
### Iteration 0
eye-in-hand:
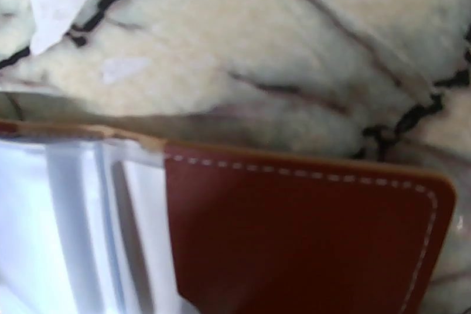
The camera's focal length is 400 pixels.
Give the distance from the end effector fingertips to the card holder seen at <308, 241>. about 3.6 centimetres

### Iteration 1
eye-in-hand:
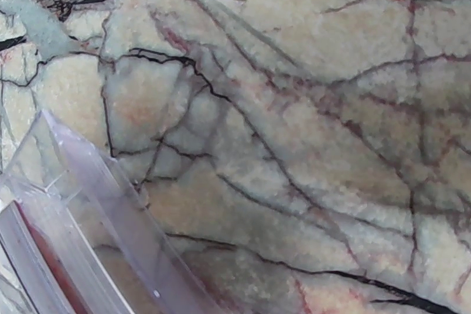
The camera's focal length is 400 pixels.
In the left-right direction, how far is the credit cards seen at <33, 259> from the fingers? left: 5.6 centimetres

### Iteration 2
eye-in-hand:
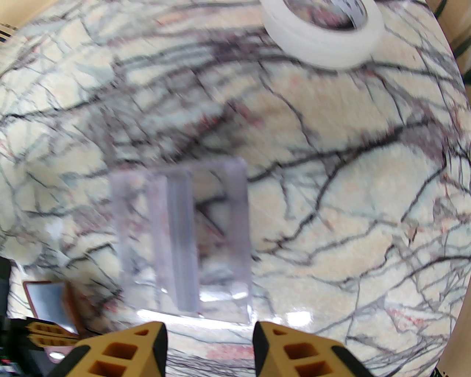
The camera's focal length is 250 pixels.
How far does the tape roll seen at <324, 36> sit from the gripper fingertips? about 19.7 centimetres

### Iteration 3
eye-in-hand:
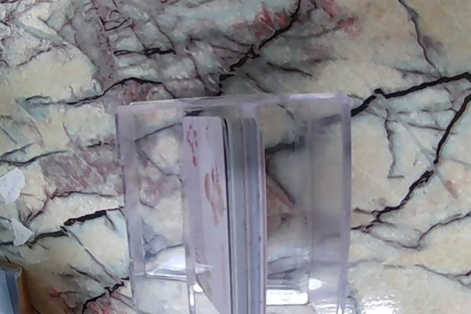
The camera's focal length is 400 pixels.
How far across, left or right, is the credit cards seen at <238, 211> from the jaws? right: 1.2 centimetres
